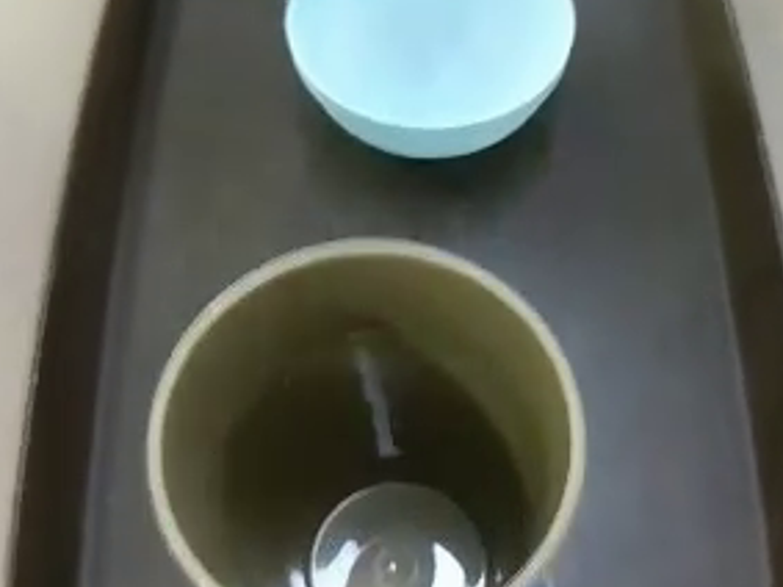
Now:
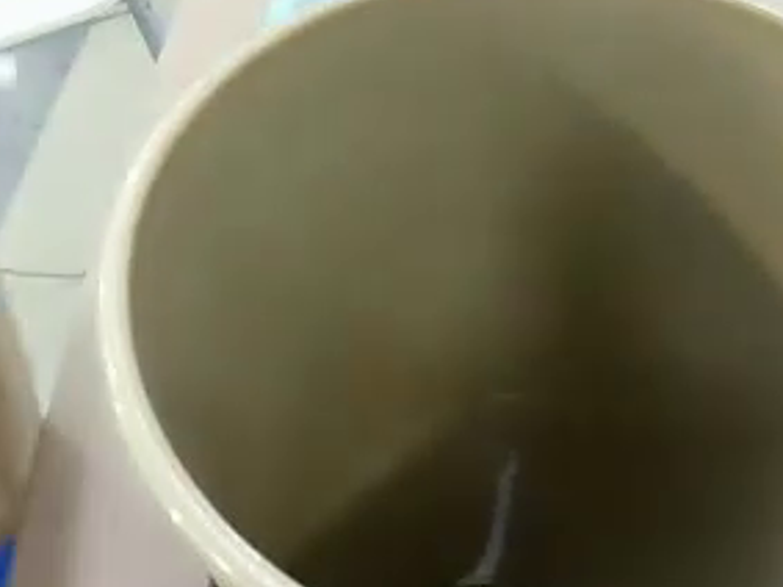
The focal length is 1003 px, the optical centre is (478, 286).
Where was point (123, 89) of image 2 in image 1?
out of view
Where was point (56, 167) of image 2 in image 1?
out of view
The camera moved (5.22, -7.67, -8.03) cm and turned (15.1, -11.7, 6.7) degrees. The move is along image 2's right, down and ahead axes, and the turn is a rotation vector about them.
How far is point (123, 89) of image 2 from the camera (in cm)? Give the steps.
Same point in image 1: out of view, so can't triangulate
Depth ~ 263.7 cm
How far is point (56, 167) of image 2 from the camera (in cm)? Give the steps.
Same point in image 1: out of view, so can't triangulate
Depth ~ 244.3 cm
